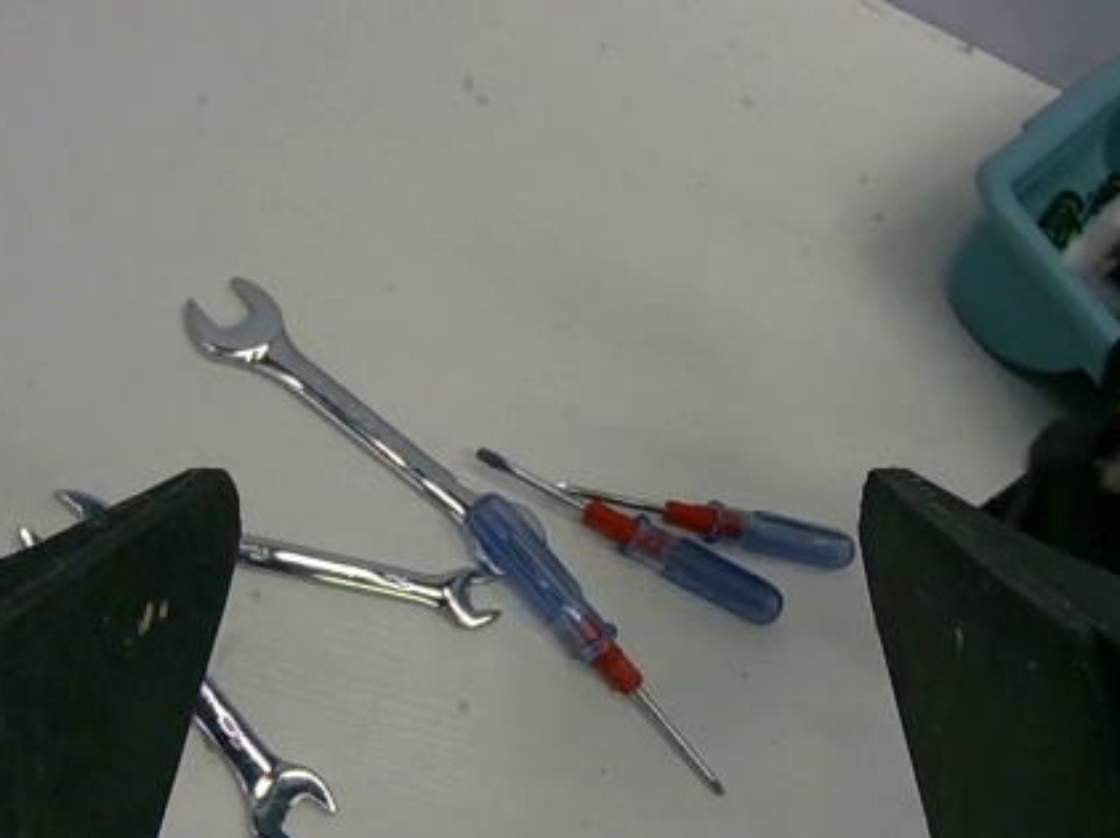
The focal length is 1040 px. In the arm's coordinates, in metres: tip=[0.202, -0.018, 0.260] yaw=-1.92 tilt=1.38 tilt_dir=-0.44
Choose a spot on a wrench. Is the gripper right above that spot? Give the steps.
Wrench: at (448, 594)
Where the gripper would land: (272, 741)
Offset right in the picture ≈ 0.063 m
Offset up in the picture ≈ 0.060 m
Picture right, in the arm's axes = (cos(yaw), sin(yaw)) = (cos(-1.92), sin(-1.92)) = (-0.342, -0.940)
Picture up, in the arm's axes = (-sin(yaw), cos(yaw)) = (0.940, -0.342)
Move = offset right · picture right + offset up · picture up = 0.063 · (-0.342, -0.940) + 0.060 · (0.940, -0.342) = (0.035, -0.080) m
New position = tip + move = (0.202, -0.018) + (0.035, -0.080) = (0.237, -0.098) m
Length of the move = √(0.035² + (-0.080)²) = 0.087 m
Lined up (within 0.02 m)? 0.087 ≥ 0.02, so no
